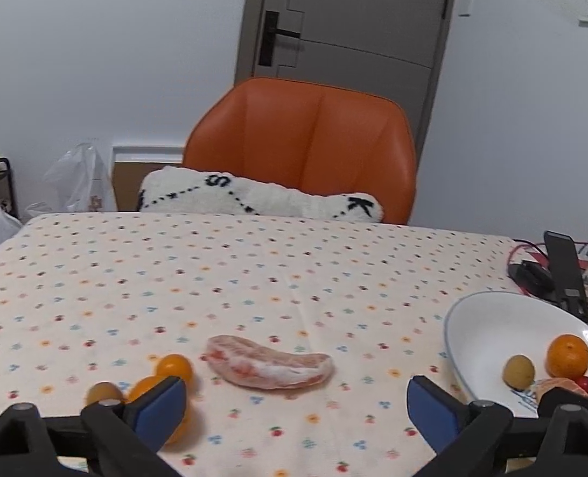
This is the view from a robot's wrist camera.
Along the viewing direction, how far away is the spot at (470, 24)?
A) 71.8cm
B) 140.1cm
B) 140.1cm
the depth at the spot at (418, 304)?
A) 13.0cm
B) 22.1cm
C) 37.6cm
C) 37.6cm
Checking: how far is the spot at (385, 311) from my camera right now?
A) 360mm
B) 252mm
A) 360mm
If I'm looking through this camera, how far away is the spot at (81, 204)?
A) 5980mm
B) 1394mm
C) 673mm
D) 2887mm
B) 1394mm
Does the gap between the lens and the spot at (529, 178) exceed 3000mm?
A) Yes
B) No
B) No
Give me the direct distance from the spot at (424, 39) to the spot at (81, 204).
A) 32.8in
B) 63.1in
B) 63.1in
